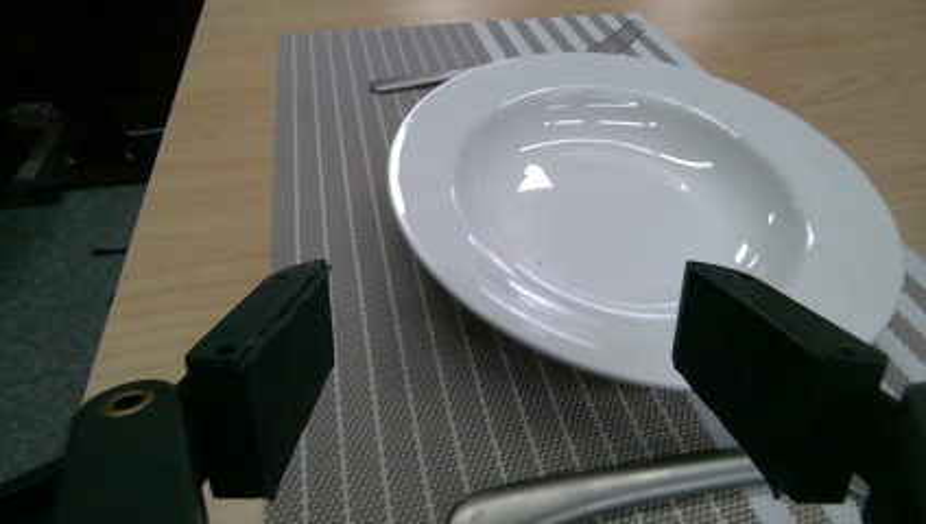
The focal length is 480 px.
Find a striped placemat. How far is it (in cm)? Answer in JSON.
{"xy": [361, 219], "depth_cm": 23.0}
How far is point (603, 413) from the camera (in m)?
0.17
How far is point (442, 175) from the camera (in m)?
0.21
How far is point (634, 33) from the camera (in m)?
0.38
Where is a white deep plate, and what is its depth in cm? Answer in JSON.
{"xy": [645, 206], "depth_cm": 23.4}
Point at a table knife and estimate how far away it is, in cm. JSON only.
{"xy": [612, 490], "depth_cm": 14.7}
